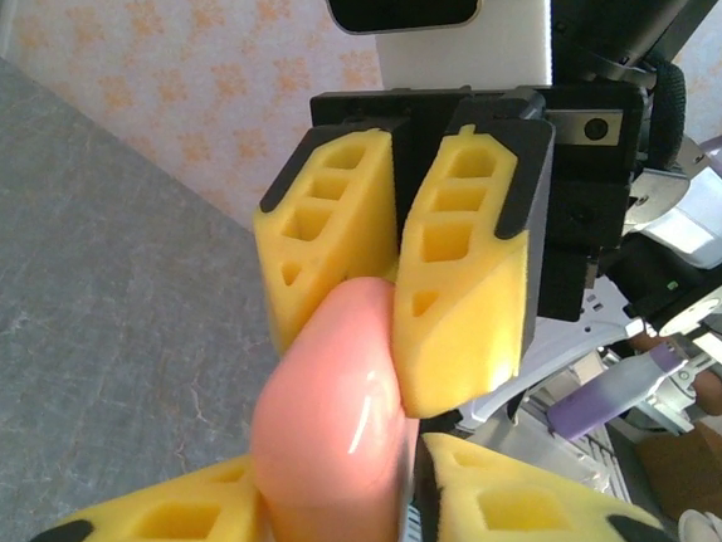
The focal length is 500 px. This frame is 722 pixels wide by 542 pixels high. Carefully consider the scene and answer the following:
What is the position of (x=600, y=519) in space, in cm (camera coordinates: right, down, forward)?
(3.1, 3.2, 6.4)

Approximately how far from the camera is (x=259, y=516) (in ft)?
0.231

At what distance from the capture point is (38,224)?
20.85 inches

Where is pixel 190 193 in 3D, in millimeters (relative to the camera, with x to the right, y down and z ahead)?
(-257, -117, 736)

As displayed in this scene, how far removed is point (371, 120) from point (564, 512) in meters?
0.112

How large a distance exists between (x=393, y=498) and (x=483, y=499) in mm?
15

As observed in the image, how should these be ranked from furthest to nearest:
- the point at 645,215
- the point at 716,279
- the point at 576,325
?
the point at 576,325 → the point at 716,279 → the point at 645,215

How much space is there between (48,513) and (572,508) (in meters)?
0.423

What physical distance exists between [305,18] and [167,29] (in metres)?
0.199

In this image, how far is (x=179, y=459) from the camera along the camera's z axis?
0.449 m

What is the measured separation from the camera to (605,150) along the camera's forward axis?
5.48 inches

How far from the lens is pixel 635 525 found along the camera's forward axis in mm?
63

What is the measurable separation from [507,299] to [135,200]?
2.144ft

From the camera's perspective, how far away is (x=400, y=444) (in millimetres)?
83

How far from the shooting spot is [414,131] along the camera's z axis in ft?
0.480

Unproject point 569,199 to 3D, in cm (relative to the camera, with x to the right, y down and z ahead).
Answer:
(5.9, -2.0, 14.3)

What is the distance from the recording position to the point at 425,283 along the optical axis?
0.094 meters

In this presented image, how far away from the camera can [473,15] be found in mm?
130

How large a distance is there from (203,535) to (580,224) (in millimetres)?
125

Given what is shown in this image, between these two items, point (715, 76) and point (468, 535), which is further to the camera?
point (715, 76)

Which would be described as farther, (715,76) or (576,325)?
(715,76)

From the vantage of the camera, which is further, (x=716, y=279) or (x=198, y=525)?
(x=716, y=279)

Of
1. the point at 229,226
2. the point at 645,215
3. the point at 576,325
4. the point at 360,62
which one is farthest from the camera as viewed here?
the point at 229,226
